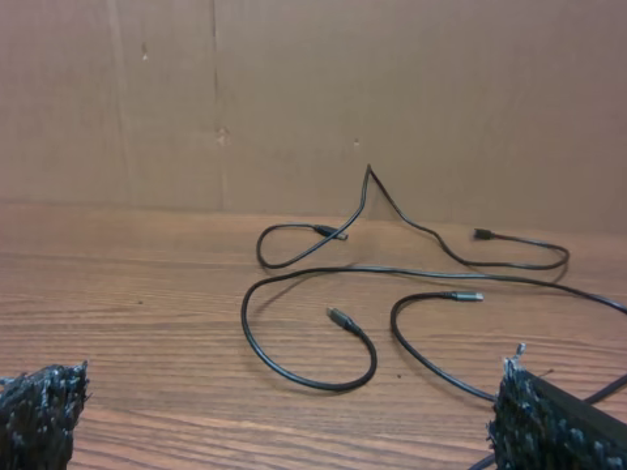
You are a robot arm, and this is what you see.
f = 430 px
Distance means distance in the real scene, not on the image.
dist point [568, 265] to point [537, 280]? 6.7 cm
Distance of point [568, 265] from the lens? 52.3 cm
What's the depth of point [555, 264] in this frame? 52.4 cm
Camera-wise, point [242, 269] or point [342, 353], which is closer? point [342, 353]
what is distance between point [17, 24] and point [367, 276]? 57.5 cm
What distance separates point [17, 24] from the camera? 55.1 cm
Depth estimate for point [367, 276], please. 48.6 cm
